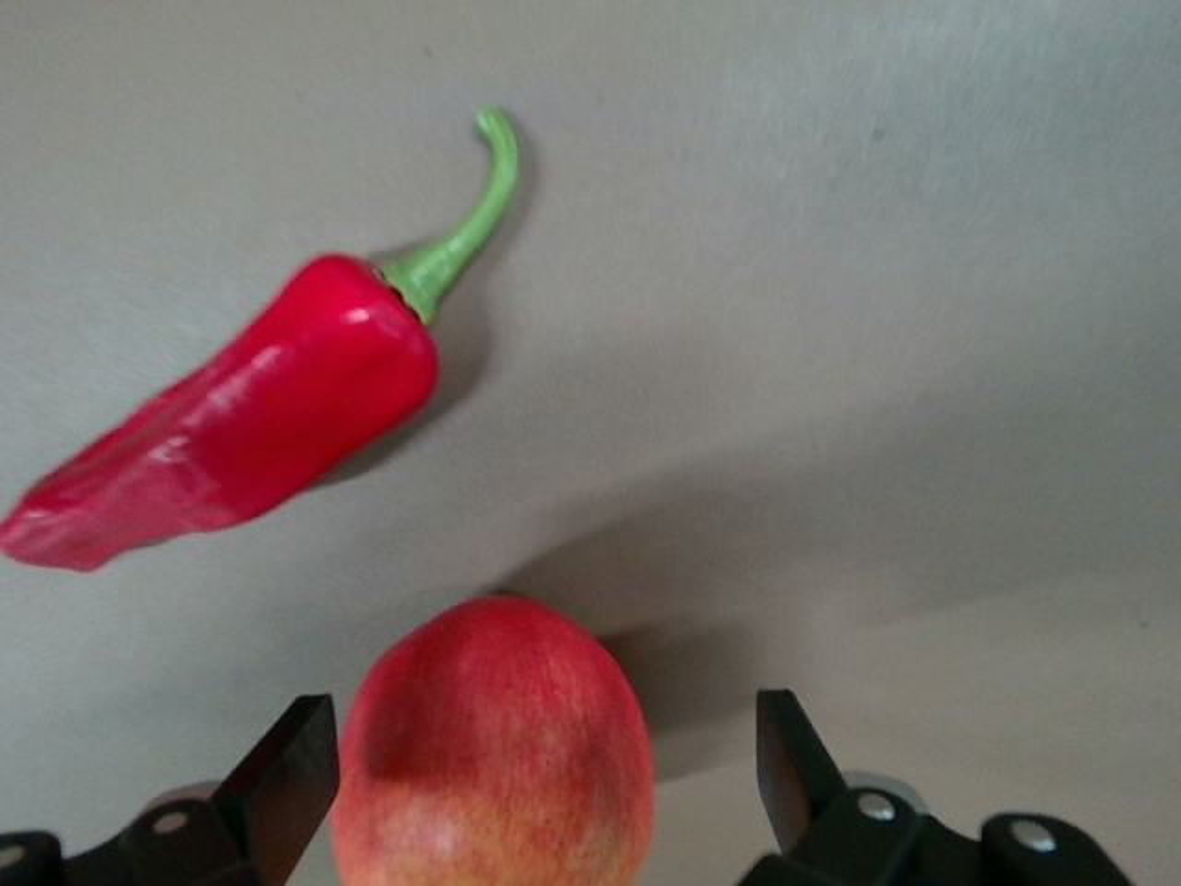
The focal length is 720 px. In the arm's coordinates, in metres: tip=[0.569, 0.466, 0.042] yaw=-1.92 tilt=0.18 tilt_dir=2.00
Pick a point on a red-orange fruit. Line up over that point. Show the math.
Red-orange fruit: pixel (495, 737)
Where the gripper would land: (547, 705)
Error right in the picture ~ -0.006 m
Error up in the picture ~ 0.006 m (measured in the arm's xy plane; from this camera angle, the point appears below the landing spot)
Picture right, in the arm's axes = (cos(yaw), sin(yaw)) = (cos(-1.92), sin(-1.92)) = (-0.342, -0.940)
Picture up, in the arm's axes = (-sin(yaw), cos(yaw)) = (0.940, -0.342)
Move = error right * picture right + error up * picture up = -0.006 * (-0.342, -0.940) + 0.006 * (0.940, -0.342) = (0.008, 0.004) m
New position = tip + move = (0.569, 0.466) + (0.008, 0.004) = (0.577, 0.470) m
Length of the move = sqrt(0.008**2 + 0.004**2) = 0.009 m
Lined up to begin with (within 0.02 m)? 0.009 < 0.02, so yes
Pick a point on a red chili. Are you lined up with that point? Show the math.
Red chili: pixel (240, 434)
Where the gripper would land: (547, 705)
Error right in the picture ~ -0.068 m
Error up in the picture ~ 0.063 m
Picture right, in the arm's axes = (cos(yaw), sin(yaw)) = (cos(-1.92), sin(-1.92)) = (-0.342, -0.940)
Picture up, in the arm's axes = (-sin(yaw), cos(yaw)) = (0.940, -0.342)
Move = error right * picture right + error up * picture up = -0.068 * (-0.342, -0.940) + 0.063 * (0.940, -0.342) = (0.082, 0.042) m
New position = tip + move = (0.569, 0.466) + (0.082, 0.042) = (0.651, 0.508) m
Length of the move = sqrt(0.082**2 + 0.042**2) = 0.092 m
Lined up (within 0.02 m)? 0.092 >= 0.02, so no
